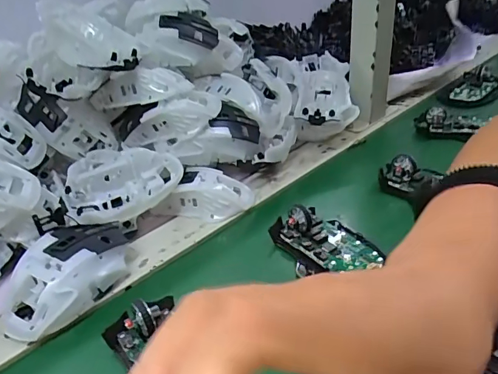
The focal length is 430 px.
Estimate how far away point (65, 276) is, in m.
0.34
